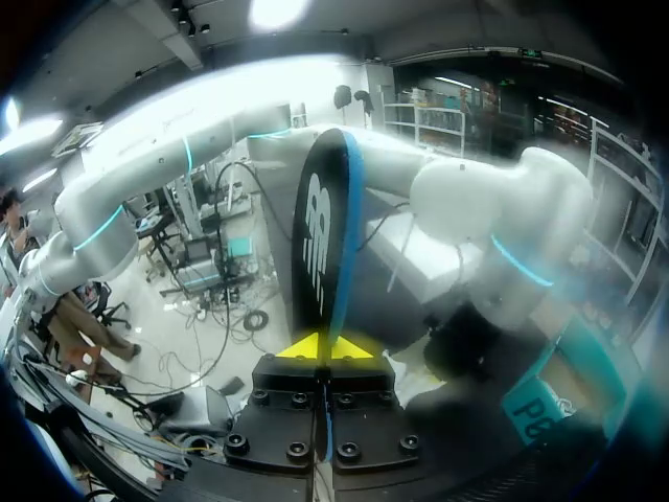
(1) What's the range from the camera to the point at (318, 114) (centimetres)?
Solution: about 393.0 cm
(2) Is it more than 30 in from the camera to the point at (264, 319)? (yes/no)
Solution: yes
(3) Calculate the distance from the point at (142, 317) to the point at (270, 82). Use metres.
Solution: about 4.378 m
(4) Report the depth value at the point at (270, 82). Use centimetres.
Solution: about 323.7 cm
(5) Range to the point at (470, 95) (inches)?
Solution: about 83.1 in
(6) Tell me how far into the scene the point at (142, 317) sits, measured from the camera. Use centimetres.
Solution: about 160.3 cm
